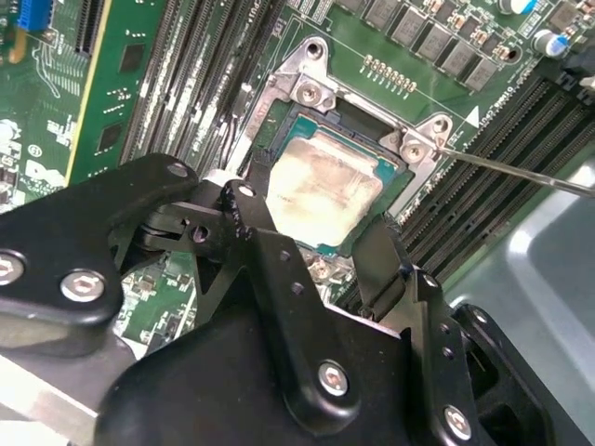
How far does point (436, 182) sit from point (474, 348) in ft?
0.243

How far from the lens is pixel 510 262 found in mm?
166

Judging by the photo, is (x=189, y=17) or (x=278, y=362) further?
(x=189, y=17)

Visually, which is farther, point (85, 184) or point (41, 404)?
point (85, 184)

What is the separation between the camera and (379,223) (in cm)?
14.8

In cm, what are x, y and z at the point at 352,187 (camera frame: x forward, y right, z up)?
(14.9, 2.3, 1.4)

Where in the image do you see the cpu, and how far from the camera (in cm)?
[321, 186], 14.9 cm

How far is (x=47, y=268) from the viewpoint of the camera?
0.059 meters

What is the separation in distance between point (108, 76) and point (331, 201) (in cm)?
9.0

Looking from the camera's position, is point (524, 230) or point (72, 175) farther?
point (524, 230)

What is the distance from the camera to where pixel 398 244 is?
134 millimetres

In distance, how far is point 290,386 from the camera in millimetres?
60

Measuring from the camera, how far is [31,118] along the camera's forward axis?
0.468ft

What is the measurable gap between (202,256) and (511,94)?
4.90 inches

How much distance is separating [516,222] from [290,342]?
0.145 meters

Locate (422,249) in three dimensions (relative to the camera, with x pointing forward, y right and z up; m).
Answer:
(0.174, 0.060, -0.013)

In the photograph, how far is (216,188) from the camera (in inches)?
4.61

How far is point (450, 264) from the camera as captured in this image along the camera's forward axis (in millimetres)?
179

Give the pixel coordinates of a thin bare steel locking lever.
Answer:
(521, 171)
